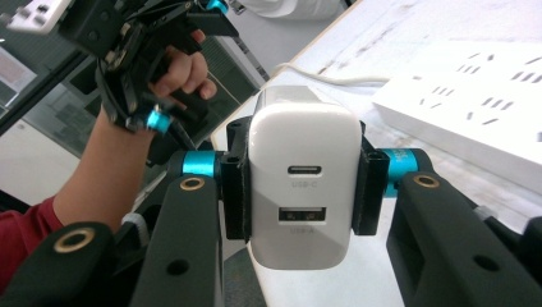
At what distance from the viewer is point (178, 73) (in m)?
0.259

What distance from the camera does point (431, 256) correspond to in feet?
0.194

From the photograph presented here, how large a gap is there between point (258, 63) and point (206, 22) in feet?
5.701

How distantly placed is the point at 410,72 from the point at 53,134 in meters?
2.213

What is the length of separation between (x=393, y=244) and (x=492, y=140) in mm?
129

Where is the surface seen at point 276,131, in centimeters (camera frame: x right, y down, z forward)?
(0.2, -0.7, 8.6)

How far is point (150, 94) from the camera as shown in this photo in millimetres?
214

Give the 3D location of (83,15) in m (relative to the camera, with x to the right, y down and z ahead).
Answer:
(-0.144, -0.106, 0.212)

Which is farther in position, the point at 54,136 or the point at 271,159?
the point at 54,136

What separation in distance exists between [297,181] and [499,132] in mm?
146

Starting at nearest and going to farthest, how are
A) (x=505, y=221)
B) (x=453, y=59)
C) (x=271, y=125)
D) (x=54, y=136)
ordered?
(x=271, y=125)
(x=505, y=221)
(x=453, y=59)
(x=54, y=136)

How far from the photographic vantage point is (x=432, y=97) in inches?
8.37

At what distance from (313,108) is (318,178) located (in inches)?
0.89

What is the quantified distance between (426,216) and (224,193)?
5.7 cm

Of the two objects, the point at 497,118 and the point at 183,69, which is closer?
the point at 497,118

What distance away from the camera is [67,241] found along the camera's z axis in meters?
0.058

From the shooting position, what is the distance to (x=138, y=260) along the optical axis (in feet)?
0.200

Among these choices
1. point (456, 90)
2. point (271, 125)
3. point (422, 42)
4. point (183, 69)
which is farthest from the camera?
point (422, 42)

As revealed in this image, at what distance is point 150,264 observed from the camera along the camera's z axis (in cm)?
5.1

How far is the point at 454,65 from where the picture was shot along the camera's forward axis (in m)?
0.220

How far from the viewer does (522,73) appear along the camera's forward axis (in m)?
0.178

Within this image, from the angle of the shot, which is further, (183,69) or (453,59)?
(183,69)

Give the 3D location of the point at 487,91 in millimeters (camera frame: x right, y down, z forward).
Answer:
(146, -42, 185)
